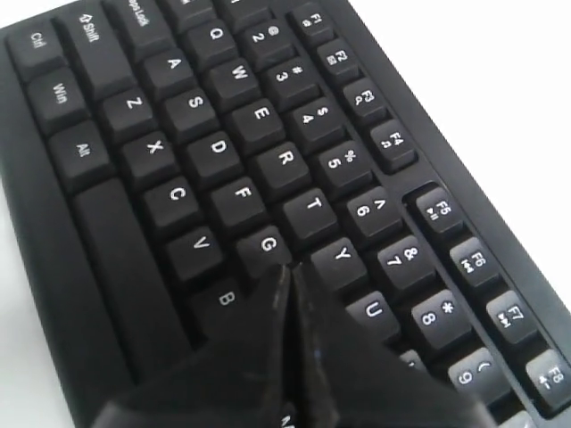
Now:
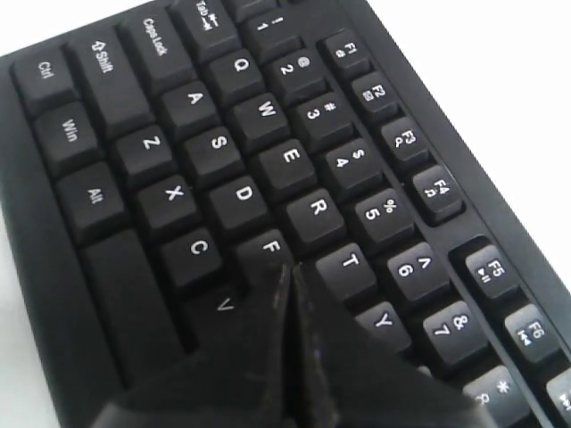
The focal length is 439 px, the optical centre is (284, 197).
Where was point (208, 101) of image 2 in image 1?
[186, 66]
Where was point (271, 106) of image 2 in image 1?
[244, 70]
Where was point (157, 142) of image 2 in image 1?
[139, 102]
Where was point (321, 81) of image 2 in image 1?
[289, 47]
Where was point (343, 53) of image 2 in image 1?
[309, 23]
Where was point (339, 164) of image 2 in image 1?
[305, 120]
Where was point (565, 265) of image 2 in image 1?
[514, 213]
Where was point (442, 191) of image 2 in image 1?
[396, 142]
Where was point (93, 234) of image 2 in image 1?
[82, 184]
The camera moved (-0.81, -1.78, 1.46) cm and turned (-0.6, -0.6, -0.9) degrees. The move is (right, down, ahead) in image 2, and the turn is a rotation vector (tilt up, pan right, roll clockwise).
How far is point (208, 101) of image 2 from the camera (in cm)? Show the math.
In image 1: (186, 66)
Lens distortion: small
Without the rotation = (186, 66) rotated by (0.6, 0.6, 0.9) degrees = (193, 60)
Shift in y = 60 - 101 = -41 px
Pixels from centre = 60 - 197 = -137 px
Depth = (focal length * move down - pixels from centre * move ahead) / shift = (439 * (-1.78) - (-137) * 1.46) / (-41) = (-781.42 - (-200.02)) / (-41) = -581.4 / (-41) = 14.2 cm
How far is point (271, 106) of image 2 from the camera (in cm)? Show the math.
In image 1: (244, 70)
Lens distortion: small
Without the rotation = (244, 70) rotated by (0.6, 0.6, 0.9) degrees = (251, 65)
Shift in y = 65 - 106 = -41 px
Pixels from centre = 65 - 197 = -132 px
Depth = (focal length * move down - pixels from centre * move ahead) / shift = (439 * (-1.78) - (-132) * 1.46) / (-41) = (-781.42 - (-192.72)) / (-41) = -588.7 / (-41) = 14.4 cm
